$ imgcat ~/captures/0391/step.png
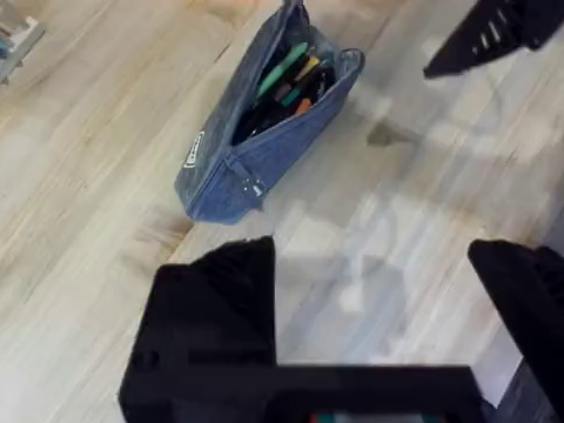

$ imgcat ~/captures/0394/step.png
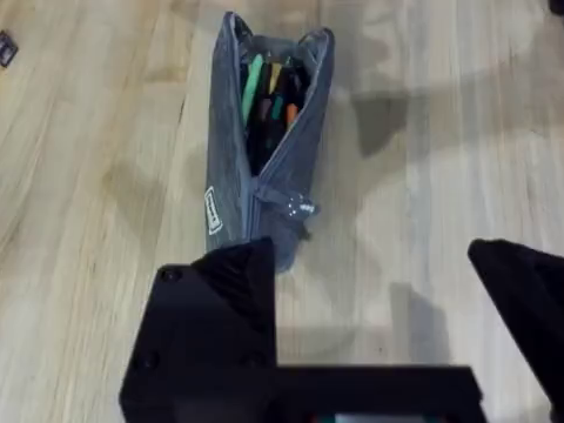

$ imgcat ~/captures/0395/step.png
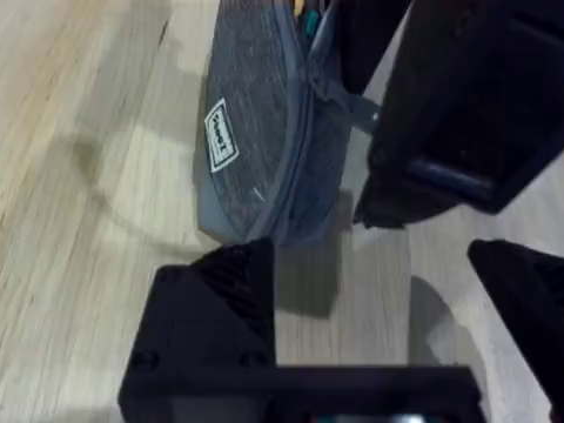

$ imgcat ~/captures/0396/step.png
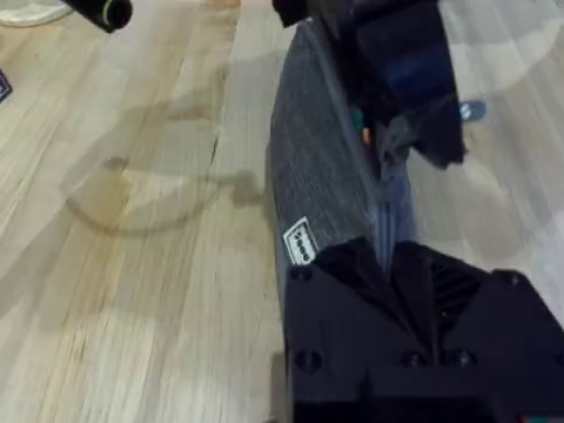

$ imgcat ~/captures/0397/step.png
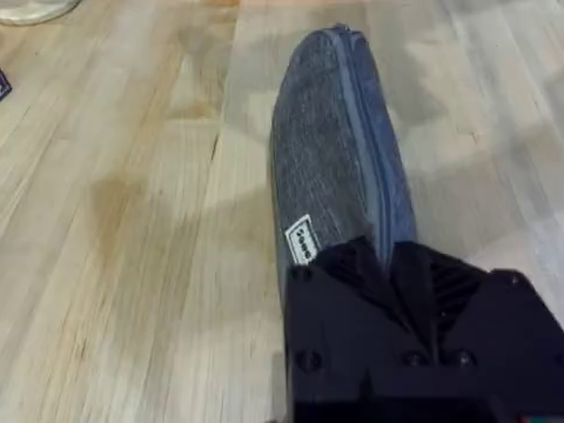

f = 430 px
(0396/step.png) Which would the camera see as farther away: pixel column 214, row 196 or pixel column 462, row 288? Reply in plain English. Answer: Between pixel column 214, row 196 and pixel column 462, row 288, the greater distance from the camera belongs to pixel column 214, row 196.
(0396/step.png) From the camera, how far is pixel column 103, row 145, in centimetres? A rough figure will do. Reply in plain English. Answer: The distance from the camera to pixel column 103, row 145 is 35 centimeters.
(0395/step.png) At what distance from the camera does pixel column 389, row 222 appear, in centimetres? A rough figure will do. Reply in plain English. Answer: The distance from the camera to pixel column 389, row 222 comes out to 15 centimeters.
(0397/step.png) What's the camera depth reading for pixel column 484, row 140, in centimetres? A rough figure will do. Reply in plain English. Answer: Pixel column 484, row 140 lies at roughly 35 centimeters from the camera.
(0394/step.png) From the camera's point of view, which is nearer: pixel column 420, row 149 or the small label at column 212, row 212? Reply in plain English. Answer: Of pixel column 420, row 149 and the small label at column 212, row 212, the camera is closer to the small label at column 212, row 212.
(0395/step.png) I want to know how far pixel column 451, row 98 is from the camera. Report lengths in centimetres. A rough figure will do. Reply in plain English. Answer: Relative to the camera, pixel column 451, row 98 sits at a depth of 9 centimeters.
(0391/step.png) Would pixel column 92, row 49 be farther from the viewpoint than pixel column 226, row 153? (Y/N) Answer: Y.
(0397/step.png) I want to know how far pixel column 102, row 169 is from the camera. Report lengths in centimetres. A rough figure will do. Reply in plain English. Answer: The photo places pixel column 102, row 169 at a depth of 33 centimeters.
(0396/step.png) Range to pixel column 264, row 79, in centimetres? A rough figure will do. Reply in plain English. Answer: In camera coordinates, pixel column 264, row 79 has a depth of 40 centimeters.
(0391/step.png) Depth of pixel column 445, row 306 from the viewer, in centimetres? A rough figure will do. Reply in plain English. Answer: Relative to the camera, pixel column 445, row 306 sits at a depth of 45 centimeters.
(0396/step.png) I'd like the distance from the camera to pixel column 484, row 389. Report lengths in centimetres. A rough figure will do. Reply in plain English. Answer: In camera coordinates, pixel column 484, row 389 has a depth of 10 centimeters.
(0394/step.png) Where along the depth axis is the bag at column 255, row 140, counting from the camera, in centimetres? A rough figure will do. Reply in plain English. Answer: The z-distance from the camera to the bag at column 255, row 140 is 38 centimeters.
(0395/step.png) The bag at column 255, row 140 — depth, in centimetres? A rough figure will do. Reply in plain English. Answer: Along the camera's viewing axis, the bag at column 255, row 140 is 21 centimeters out.
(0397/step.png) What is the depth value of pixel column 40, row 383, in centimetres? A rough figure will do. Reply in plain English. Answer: Pixel column 40, row 383 is at a depth of 24 centimeters.
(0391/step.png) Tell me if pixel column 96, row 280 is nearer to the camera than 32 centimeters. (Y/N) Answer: N.
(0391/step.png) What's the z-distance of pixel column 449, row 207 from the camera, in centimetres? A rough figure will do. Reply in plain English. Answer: Seen from the camera, pixel column 449, row 207 lies at a depth of 47 centimeters.
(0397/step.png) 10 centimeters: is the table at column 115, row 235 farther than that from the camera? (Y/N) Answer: Y.
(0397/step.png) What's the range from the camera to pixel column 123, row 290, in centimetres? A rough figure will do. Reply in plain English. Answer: From the lens, pixel column 123, row 290 is about 27 centimeters away.
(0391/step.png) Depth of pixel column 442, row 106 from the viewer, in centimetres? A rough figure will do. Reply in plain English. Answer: Measured from the camera, pixel column 442, row 106 is 49 centimeters away.
